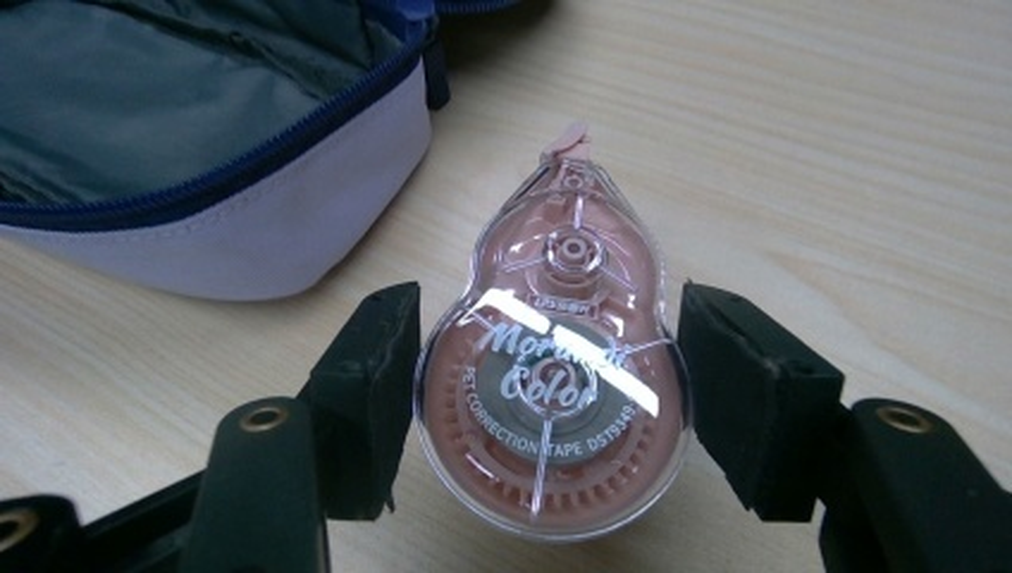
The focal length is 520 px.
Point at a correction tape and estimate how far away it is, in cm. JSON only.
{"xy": [552, 387], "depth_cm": 7.6}
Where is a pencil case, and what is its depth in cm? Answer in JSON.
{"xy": [216, 132], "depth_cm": 18.5}
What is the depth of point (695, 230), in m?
0.159
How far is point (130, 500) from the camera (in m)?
0.125
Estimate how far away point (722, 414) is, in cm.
8.1
